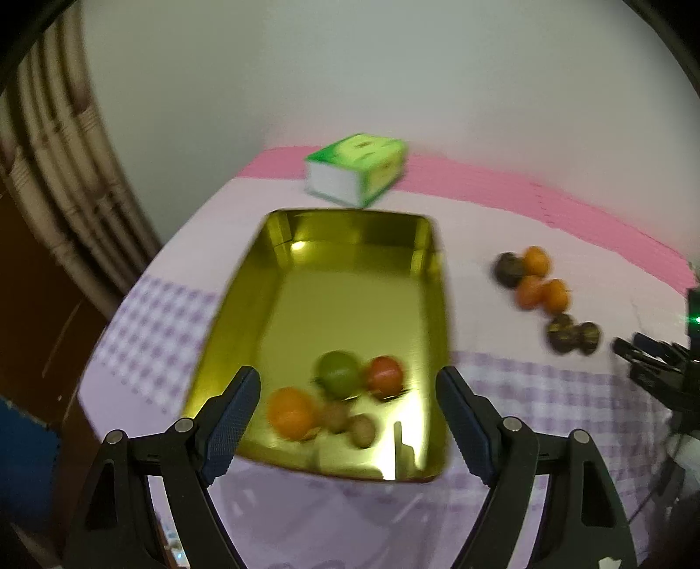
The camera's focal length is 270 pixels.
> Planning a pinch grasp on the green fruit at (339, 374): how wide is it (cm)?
3.4 cm
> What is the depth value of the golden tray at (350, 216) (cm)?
26.7 cm
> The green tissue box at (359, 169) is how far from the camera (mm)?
301 mm
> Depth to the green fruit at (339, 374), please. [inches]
7.0 in
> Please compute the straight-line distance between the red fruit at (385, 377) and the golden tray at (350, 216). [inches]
6.5 in
